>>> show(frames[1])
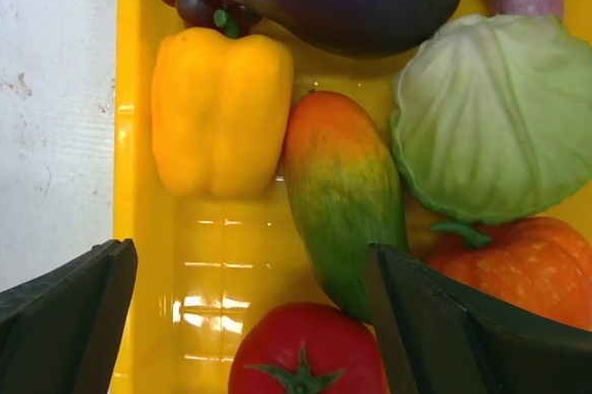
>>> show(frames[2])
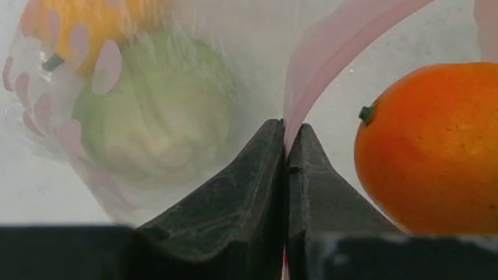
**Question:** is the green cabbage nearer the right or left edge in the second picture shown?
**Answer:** left

